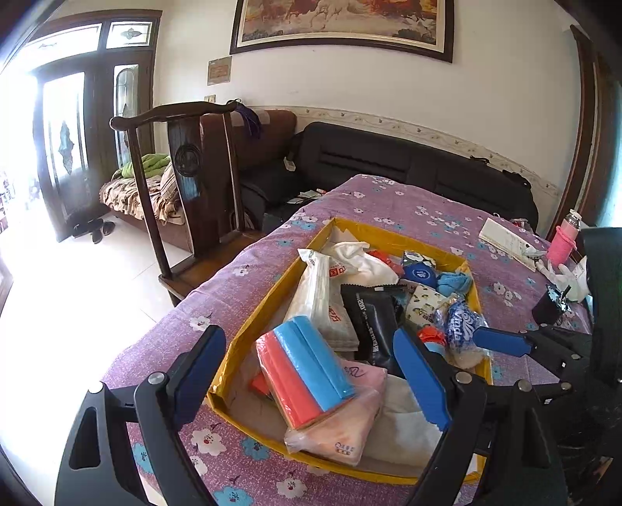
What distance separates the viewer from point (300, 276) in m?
0.280

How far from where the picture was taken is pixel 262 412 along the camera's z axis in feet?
0.534

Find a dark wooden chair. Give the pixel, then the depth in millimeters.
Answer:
(187, 163), 634 millimeters

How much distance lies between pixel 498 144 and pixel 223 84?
2.457 m

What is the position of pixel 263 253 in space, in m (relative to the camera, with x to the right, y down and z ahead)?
(-0.065, -0.011, 0.333)

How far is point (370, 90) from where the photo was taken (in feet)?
4.599

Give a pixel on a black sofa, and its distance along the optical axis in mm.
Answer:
(388, 159), 1424 mm

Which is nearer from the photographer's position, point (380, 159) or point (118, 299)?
point (118, 299)

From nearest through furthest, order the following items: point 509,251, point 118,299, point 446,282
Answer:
1. point 446,282
2. point 509,251
3. point 118,299

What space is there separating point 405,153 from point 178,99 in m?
2.534

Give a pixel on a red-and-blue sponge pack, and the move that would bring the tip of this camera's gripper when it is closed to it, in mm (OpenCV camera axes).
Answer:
(307,369), offset (-2, 38, 21)

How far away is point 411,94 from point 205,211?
5.253 feet

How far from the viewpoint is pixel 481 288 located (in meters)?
0.330

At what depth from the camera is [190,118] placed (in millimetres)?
576

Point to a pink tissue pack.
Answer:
[343,424]

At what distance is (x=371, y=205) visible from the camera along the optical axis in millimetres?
540

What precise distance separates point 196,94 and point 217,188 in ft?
5.622

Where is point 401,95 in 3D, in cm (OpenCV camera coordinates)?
(66.5, -120.2, 133.4)

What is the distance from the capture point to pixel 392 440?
0.440 ft

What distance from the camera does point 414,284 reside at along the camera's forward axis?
0.289 meters

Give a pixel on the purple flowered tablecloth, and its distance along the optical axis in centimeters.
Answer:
(388, 202), 58.1 centimeters

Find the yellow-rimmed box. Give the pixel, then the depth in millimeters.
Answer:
(248,331), 192 millimeters

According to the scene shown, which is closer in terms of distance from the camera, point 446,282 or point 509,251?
point 446,282
